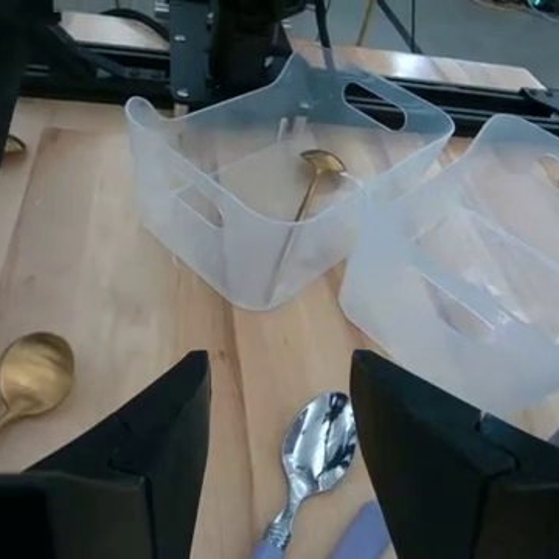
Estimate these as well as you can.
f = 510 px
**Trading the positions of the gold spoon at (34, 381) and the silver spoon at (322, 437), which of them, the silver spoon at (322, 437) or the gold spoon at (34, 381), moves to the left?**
the silver spoon

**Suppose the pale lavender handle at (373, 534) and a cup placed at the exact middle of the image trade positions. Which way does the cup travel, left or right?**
right

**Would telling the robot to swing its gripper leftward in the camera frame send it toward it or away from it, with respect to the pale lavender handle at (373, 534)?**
away from it

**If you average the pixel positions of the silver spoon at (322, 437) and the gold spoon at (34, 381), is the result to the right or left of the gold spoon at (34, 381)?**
right

